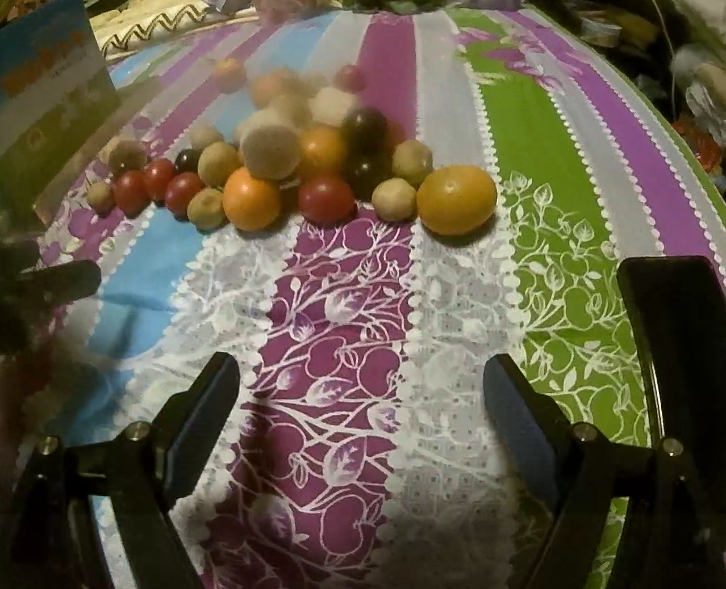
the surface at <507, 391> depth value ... 97 mm
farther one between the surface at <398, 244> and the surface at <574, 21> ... The surface at <574, 21>
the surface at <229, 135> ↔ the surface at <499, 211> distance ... 216 mm
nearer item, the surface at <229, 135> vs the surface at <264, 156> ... The surface at <264, 156>
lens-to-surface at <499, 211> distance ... 171 mm
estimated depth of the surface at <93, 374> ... 144 mm
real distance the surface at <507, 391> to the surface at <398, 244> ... 97 mm
